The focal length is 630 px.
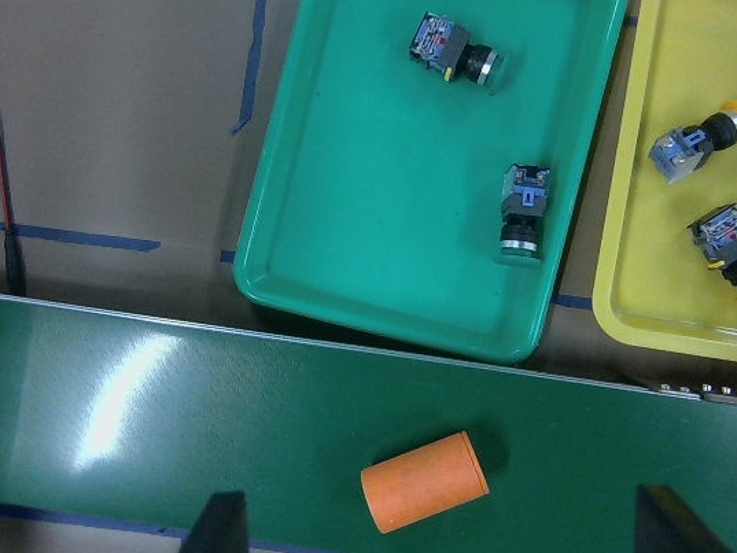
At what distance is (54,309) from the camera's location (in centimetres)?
47.5

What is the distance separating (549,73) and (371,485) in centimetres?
35.8

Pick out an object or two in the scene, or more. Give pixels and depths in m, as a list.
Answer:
- buttons [523, 212]: 0.488 m

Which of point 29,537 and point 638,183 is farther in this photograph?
point 29,537

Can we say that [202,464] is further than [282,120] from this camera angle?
No

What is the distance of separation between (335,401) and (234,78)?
11.11 inches

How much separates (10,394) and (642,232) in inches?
20.10

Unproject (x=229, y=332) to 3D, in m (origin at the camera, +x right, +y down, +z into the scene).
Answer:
(-0.102, 0.041, 0.473)

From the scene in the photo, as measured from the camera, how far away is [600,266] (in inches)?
19.64

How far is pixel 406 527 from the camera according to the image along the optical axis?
1.546ft

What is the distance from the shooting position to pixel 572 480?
0.47 meters

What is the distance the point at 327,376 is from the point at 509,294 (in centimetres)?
17.0

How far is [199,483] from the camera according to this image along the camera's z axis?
0.47 metres

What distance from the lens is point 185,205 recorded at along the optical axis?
0.54m

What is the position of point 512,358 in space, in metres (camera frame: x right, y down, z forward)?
(0.116, 0.066, 0.508)

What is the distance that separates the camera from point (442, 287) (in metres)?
0.53

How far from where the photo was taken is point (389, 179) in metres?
0.53

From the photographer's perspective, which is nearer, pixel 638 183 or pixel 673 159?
pixel 673 159
